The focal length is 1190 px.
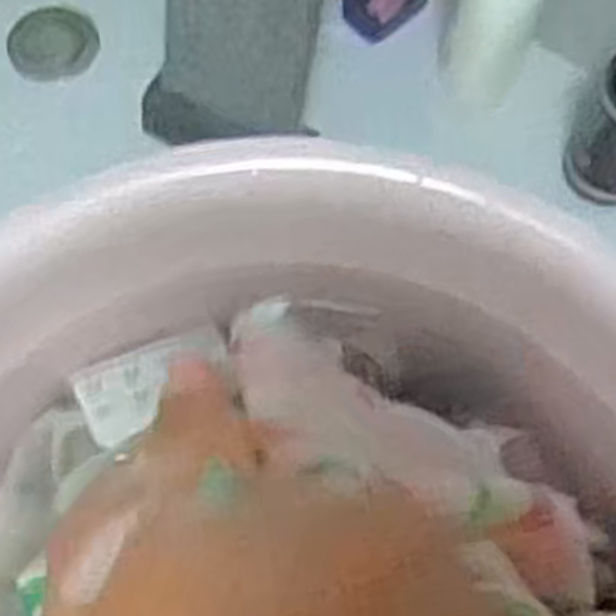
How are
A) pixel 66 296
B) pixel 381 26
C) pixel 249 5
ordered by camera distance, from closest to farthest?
pixel 66 296 → pixel 249 5 → pixel 381 26

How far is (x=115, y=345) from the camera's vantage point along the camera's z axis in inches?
21.23

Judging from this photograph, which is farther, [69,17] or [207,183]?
[69,17]

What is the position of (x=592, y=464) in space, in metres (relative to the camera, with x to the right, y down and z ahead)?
(0.126, 0.069, 0.528)

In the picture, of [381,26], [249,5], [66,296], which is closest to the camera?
[66,296]

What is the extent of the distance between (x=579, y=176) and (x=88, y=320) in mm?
564

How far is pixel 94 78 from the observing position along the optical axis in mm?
1058

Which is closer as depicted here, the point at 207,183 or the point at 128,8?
the point at 207,183

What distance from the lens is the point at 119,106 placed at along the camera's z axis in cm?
107.1

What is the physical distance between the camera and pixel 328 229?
52.4 cm

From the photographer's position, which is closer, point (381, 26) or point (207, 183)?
point (207, 183)

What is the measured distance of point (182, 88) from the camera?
37.08 inches

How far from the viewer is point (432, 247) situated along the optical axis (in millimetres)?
519

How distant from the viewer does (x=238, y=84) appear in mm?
894

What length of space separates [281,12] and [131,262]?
1.155ft

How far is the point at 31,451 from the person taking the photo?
0.53 m

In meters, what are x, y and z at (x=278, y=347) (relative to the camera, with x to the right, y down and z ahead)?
(-0.011, 0.015, 0.460)

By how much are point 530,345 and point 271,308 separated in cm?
11.9

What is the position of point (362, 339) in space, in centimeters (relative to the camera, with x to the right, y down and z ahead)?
(2.5, 1.5, 55.1)

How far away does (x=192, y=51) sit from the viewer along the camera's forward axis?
90.5 centimetres

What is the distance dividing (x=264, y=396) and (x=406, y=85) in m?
0.65

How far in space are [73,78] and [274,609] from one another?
863mm

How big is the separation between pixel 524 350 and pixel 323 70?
57.5 centimetres
